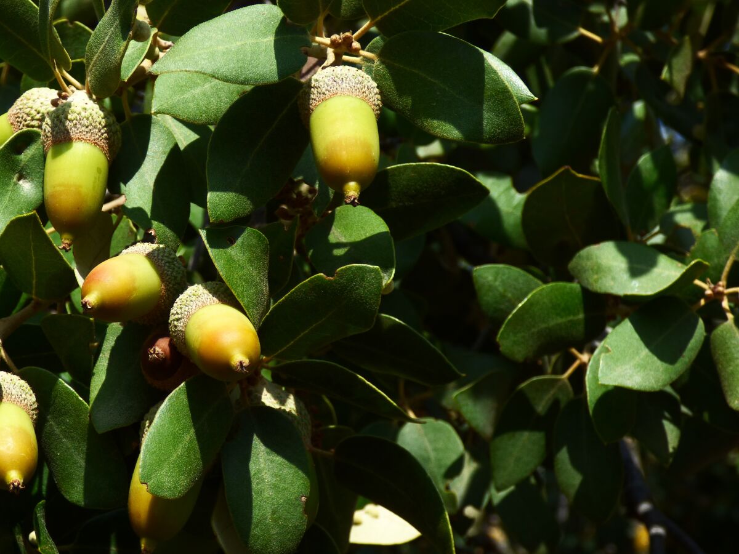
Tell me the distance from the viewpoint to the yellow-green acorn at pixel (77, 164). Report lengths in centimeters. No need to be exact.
25 centimeters
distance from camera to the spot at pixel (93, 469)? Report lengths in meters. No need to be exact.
0.25 meters
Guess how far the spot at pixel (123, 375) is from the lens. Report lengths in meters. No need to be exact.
0.25 meters
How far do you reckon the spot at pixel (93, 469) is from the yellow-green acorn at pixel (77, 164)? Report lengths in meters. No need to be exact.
0.06 meters
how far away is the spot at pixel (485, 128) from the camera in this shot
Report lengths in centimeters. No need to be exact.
24 centimeters
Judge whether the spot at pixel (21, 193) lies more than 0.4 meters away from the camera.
no
